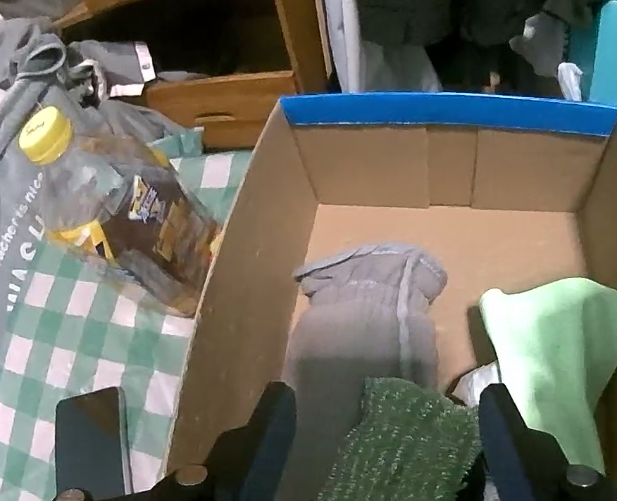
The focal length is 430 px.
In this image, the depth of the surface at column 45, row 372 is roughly 339 mm.
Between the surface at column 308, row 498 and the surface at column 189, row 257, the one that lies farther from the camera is the surface at column 189, row 257.
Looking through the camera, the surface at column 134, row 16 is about 834 mm away.
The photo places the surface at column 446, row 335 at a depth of 274 mm.
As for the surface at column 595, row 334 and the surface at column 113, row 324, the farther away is the surface at column 113, row 324.
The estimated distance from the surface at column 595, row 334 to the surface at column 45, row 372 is 437 mm.
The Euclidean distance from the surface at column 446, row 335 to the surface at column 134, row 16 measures 962 mm.
